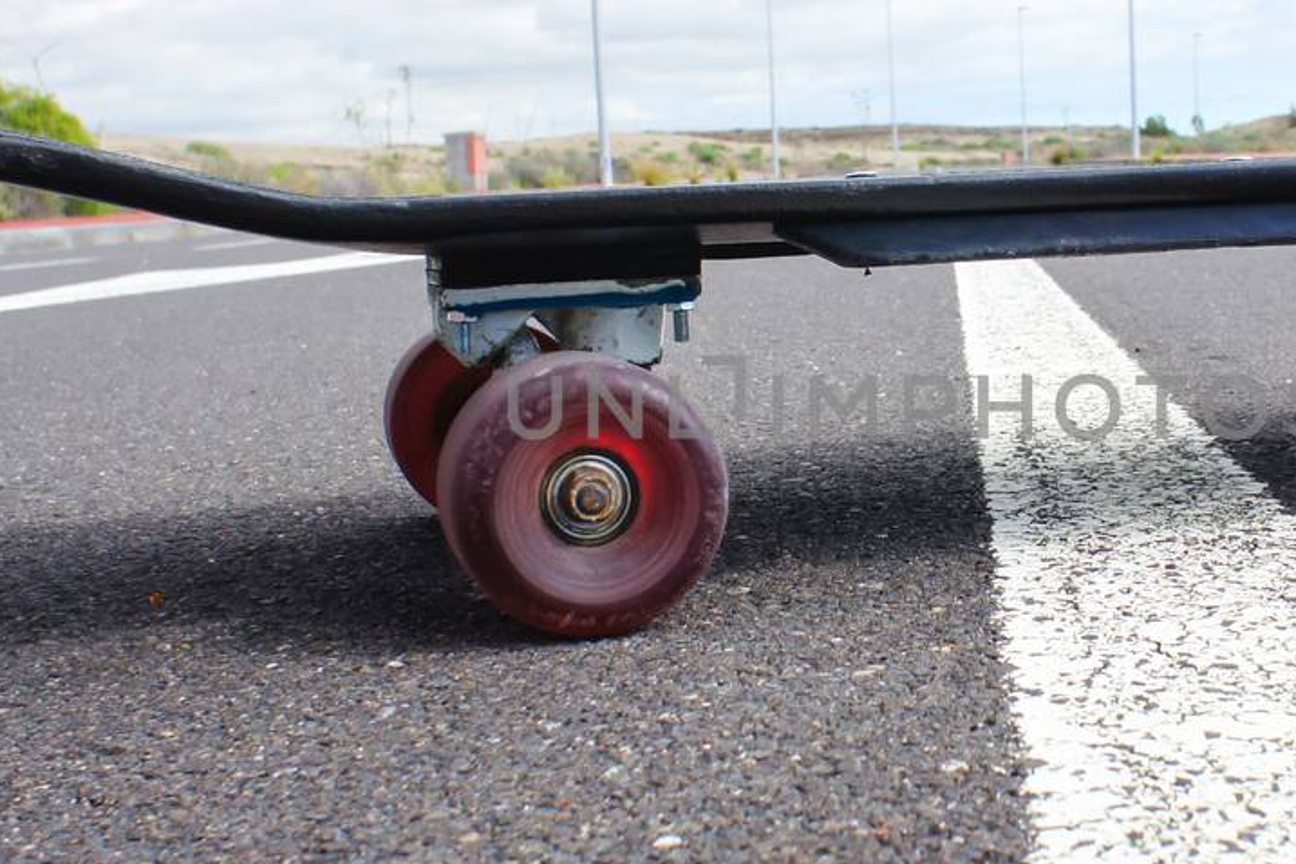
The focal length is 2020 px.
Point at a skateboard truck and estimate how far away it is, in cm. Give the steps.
Pixel: (559, 315)
Opposite edges: (434, 319), (693, 315)
Size in the image = √((693 - 434)² + (319 - 315)²) = 259 px
Real size ≈ 7.4 cm
Distance from the camera = focal length · real size / size in the image = 2020 · 7.4 / 259 = 57.7 cm
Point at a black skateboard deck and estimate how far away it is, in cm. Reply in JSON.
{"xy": [881, 206], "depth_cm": 57.4}
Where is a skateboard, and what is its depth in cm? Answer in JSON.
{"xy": [637, 257], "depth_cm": 58.3}
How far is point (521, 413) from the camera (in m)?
0.527
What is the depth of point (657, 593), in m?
0.530
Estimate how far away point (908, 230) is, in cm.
58.8
